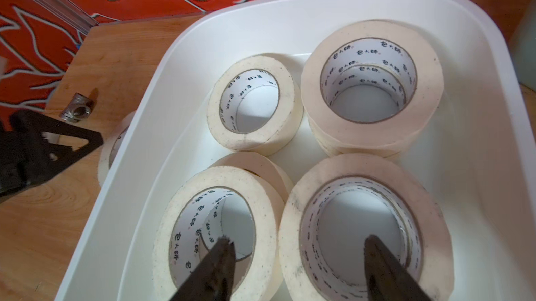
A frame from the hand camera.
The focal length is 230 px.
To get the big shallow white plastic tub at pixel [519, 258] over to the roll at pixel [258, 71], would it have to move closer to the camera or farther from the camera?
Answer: Farther.
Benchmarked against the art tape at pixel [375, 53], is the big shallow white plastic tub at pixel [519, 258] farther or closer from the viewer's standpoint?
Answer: Closer.
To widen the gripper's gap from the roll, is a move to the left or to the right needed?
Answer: Right.
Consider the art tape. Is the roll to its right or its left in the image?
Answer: Left.
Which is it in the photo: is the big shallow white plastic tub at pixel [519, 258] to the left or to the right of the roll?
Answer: Right.
